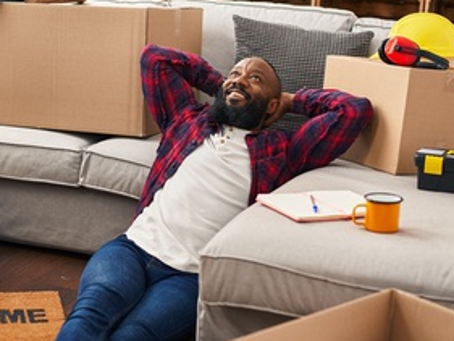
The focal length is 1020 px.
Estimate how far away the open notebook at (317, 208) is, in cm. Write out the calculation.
Edge pixels: (258, 204), (364, 200)
True size ≈ 28.0 cm
Size in the image = √((364 − 258)² + (204 − 200)²) = 106 px
Depth = focal length × true size / size in the image = 1020 × 28.0 / 106 = 269.4 cm
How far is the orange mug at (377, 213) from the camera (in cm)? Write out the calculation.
Edge pixels: (351, 213), (401, 213)
True size ≈ 12.1 cm
Size in the image = 401 − 351 = 50 px
Depth = focal length × true size / size in the image = 1020 × 12.1 / 50 = 246.8 cm
